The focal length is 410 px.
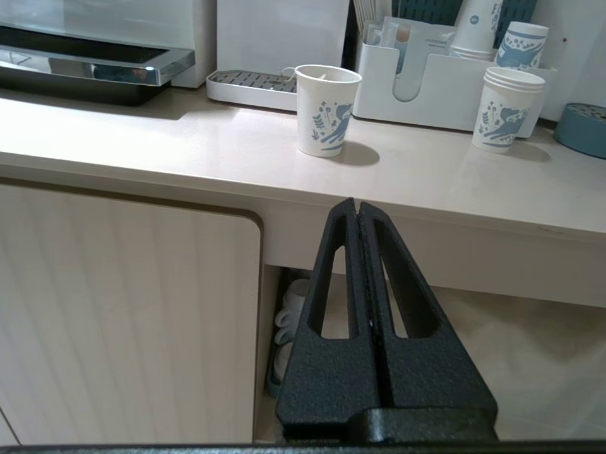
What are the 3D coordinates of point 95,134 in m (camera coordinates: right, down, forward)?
(-0.232, -0.104, 0.472)

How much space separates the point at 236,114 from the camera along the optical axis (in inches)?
22.52

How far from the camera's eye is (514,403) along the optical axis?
693mm

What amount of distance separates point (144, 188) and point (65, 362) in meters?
0.333

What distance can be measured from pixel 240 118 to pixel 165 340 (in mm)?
312

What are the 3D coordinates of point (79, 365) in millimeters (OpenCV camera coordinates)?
(-315, 195, 590)

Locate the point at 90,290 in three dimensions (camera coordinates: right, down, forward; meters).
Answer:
(-0.254, 0.076, 0.504)

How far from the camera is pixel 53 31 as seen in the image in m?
0.603

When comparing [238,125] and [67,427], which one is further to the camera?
[67,427]

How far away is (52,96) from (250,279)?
0.366 m

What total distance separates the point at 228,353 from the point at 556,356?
535 millimetres

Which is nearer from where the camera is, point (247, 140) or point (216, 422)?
point (247, 140)

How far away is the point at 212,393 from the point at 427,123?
507 millimetres

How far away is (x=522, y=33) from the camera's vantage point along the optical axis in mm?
556

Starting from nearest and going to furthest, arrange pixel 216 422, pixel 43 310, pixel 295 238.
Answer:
pixel 295 238
pixel 43 310
pixel 216 422

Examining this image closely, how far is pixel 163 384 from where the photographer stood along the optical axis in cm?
59.7

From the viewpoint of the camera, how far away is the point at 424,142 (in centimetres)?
56.2

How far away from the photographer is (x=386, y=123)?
61.0 cm

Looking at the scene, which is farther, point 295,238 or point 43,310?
point 43,310

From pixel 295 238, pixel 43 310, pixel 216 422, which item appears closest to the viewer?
pixel 295 238

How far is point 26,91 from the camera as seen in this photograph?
559 millimetres

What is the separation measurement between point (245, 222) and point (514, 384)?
560mm

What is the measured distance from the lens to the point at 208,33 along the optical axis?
62.1 centimetres
